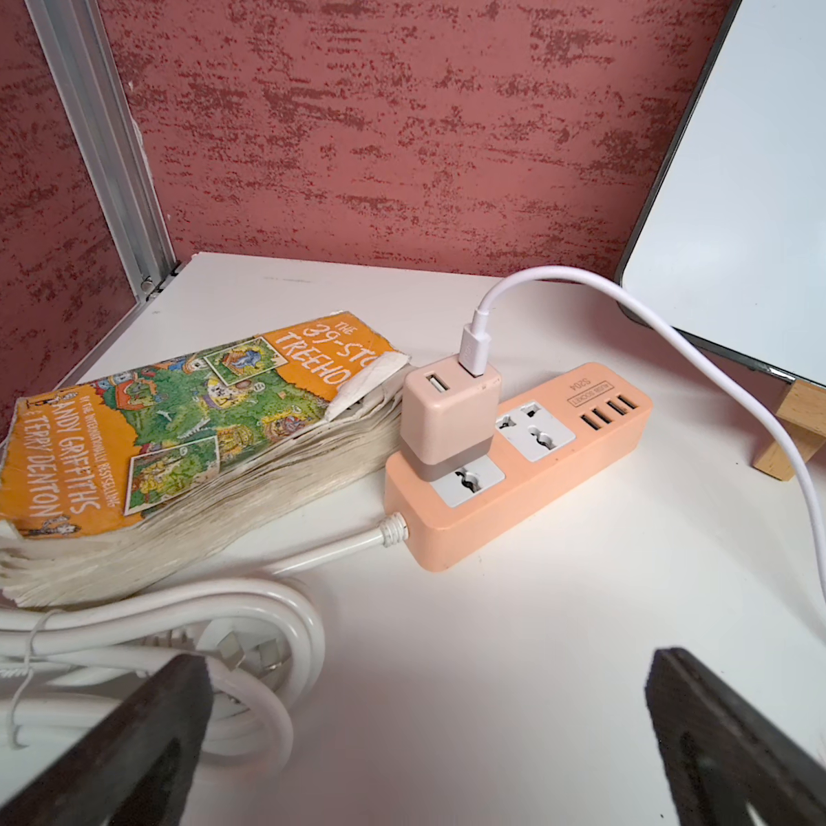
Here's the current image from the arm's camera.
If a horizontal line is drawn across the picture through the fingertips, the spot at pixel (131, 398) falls above it.
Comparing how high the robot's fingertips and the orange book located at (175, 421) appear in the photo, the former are lower.
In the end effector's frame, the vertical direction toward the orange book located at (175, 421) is down.
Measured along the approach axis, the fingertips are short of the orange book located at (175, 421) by 5.9 in.
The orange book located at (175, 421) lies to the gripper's left.
